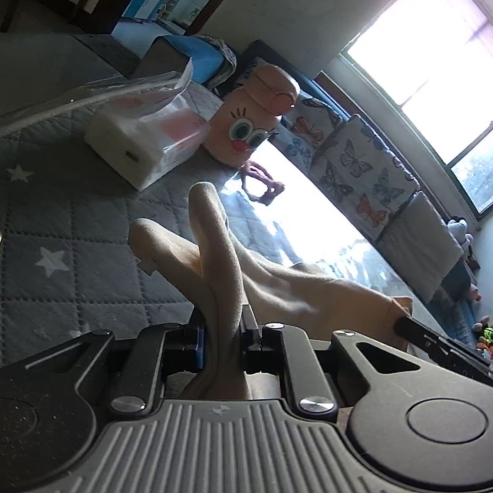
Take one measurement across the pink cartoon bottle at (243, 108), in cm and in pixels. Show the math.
Actual size ≈ 7.9 cm
Edge pixels: (228, 94), (271, 134)
Size in pixels = √((271 - 228)² + (134 - 94)²) = 59 px
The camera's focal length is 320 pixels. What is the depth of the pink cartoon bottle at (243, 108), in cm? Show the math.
Distance from the camera = focal length × actual size / size in pixels = 320 × 7.9 / 59 = 42.8 cm
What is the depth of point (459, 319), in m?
1.781
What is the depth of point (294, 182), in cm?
59.6
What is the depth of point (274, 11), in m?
1.632
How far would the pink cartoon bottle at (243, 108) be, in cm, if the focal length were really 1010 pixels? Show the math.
Distance from the camera = focal length × actual size / size in pixels = 1010 × 7.9 / 59 = 135.2 cm
